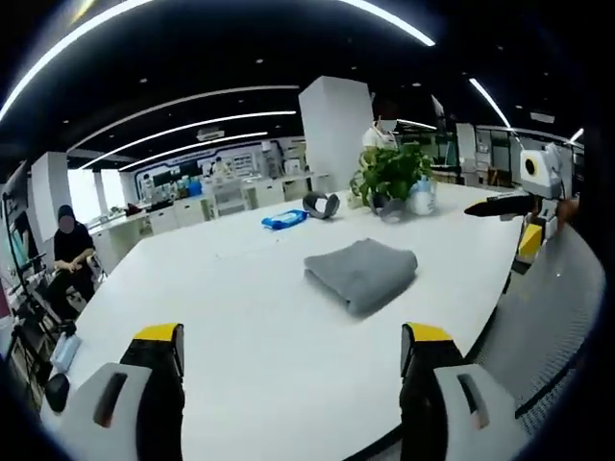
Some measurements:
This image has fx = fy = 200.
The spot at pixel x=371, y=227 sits 67.4 cm from the camera.
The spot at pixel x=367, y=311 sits 30.4 cm from the camera.
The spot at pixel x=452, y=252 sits 42.1 cm from the camera.
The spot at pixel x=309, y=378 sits 20.3 cm from the camera.
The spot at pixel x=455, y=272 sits 34.3 cm from the camera.
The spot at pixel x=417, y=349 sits 7.4 cm from the camera.
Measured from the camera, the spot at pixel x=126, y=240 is 227.8 cm away.
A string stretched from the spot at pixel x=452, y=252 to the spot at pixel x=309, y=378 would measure 46.0 cm.
